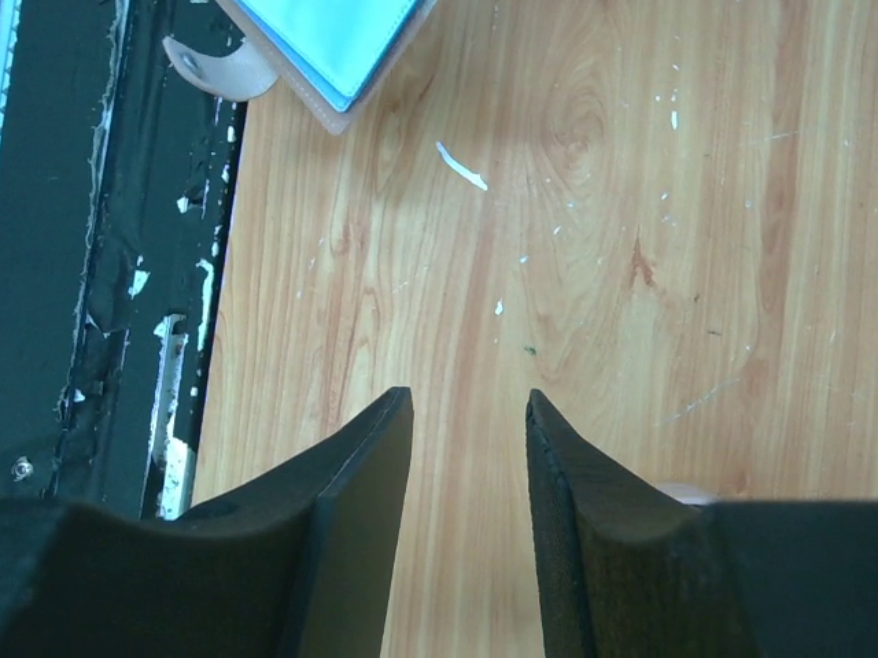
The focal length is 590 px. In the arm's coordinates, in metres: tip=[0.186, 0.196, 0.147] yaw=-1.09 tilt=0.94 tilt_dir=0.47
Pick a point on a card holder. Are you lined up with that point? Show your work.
Card holder: pixel (320, 48)
Spot straight below the gripper: (472, 385)
Gap right in the picture ≈ -0.055 m
Gap up in the picture ≈ 0.124 m
Picture right, in the arm's axes = (cos(yaw), sin(yaw)) = (cos(-1.09), sin(-1.09)) = (0.462, -0.887)
Picture up, in the arm's axes = (-sin(yaw), cos(yaw)) = (0.887, 0.462)
Move = gap right × picture right + gap up × picture up = -0.055 × (0.462, -0.887) + 0.124 × (0.887, 0.462) = (0.085, 0.106) m
Goal = tip + move = (0.186, 0.196) + (0.085, 0.106) = (0.271, 0.302) m
Distance to move = √(0.085² + 0.106²) = 0.136 m
Lined up (within 0.02 m)? 0.136 ≥ 0.02, so no
